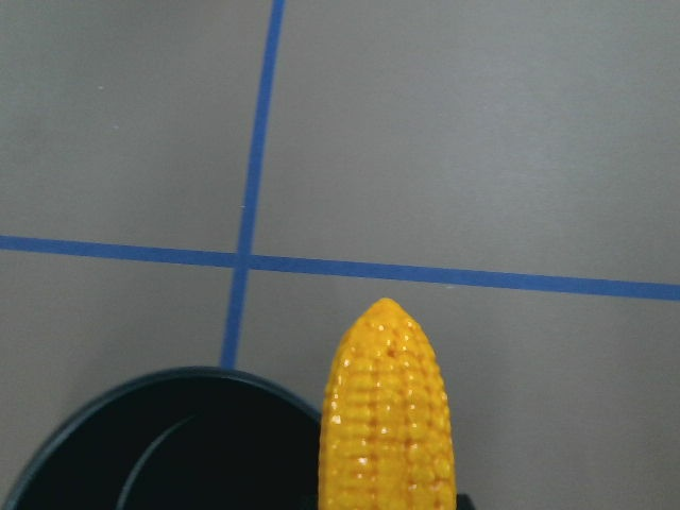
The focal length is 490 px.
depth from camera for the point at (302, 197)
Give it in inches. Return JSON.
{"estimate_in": 13}

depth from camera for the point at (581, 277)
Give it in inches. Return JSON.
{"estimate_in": 12}

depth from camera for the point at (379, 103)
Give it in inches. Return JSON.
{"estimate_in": 14}

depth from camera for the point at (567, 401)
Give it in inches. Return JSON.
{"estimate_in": 11}

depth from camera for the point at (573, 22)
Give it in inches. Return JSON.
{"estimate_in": 15}

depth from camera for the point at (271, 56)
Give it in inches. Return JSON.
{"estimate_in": 15}

